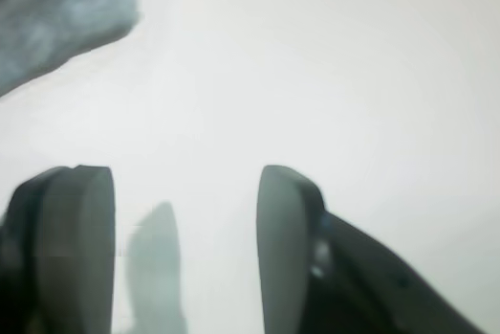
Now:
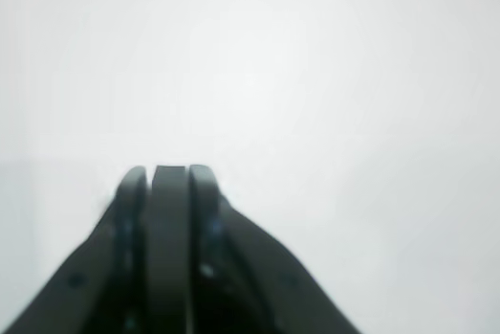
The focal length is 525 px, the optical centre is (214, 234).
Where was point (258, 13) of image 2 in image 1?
out of view
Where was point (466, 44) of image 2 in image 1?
out of view
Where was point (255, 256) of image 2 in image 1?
on the gripper
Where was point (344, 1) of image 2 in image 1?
out of view
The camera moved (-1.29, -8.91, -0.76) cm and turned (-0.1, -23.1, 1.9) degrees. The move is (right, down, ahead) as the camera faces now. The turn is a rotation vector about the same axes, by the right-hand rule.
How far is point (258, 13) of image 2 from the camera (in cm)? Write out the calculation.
Match in image 1: out of view, so can't triangulate
Depth ~ 14.3 cm
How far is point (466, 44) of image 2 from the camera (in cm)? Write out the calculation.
Match in image 1: out of view, so can't triangulate
Depth ~ 14.4 cm
